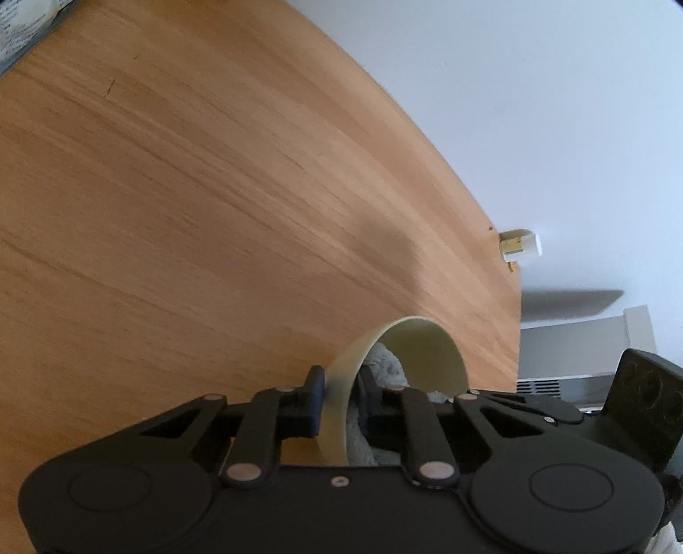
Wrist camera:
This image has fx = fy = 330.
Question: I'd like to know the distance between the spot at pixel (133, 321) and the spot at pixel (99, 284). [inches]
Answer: 1 in

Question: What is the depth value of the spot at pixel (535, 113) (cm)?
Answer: 32 cm

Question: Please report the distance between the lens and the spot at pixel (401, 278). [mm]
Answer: 308 mm

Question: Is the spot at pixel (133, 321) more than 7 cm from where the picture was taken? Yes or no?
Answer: yes

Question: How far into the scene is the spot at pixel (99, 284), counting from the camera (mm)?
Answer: 134 mm

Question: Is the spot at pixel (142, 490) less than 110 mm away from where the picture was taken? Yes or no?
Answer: yes

